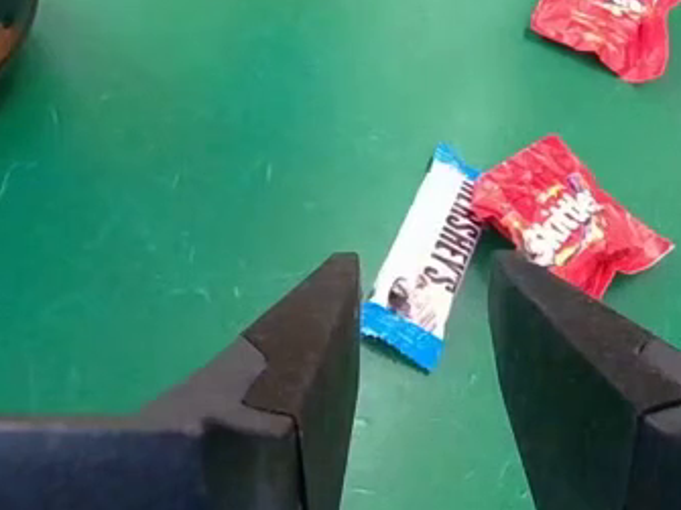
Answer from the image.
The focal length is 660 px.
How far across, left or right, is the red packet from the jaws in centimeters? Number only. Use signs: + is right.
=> 7.2
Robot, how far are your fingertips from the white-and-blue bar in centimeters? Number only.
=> 14.4
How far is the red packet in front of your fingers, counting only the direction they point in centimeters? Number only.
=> 15.3
